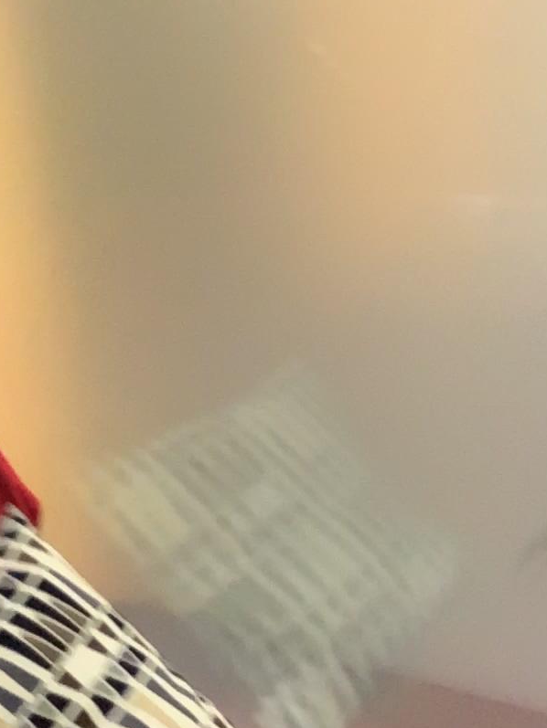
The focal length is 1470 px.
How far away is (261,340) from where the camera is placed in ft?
5.74

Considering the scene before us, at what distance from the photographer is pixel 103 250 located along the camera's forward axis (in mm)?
1728

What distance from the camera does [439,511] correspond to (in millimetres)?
1782

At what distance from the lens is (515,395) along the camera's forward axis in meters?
1.74

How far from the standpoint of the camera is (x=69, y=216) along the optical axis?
173 centimetres

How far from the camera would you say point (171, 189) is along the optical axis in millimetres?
1739

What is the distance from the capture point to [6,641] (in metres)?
1.47

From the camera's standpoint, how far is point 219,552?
171 centimetres

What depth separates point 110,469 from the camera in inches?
68.0
